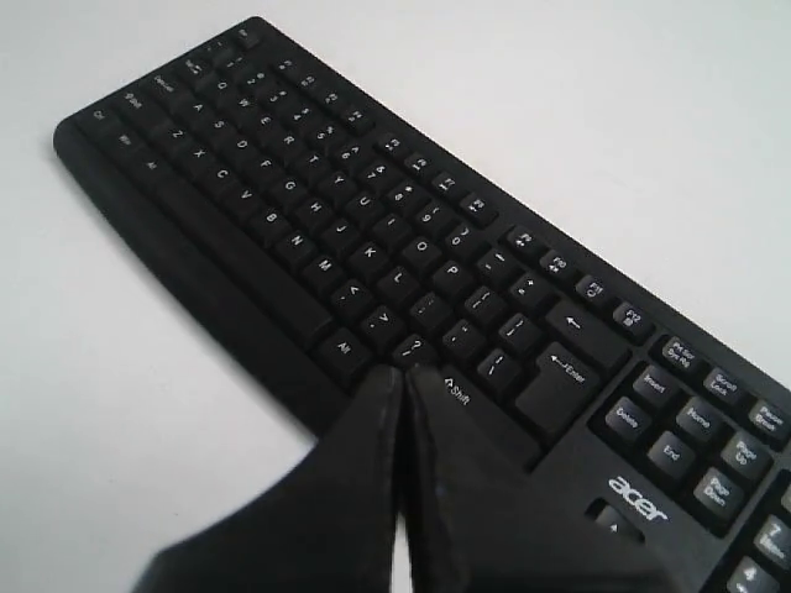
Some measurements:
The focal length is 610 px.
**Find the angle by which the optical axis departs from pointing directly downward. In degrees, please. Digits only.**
31

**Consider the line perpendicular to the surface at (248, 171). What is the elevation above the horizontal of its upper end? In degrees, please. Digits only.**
84

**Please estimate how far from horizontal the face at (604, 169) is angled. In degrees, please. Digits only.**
0

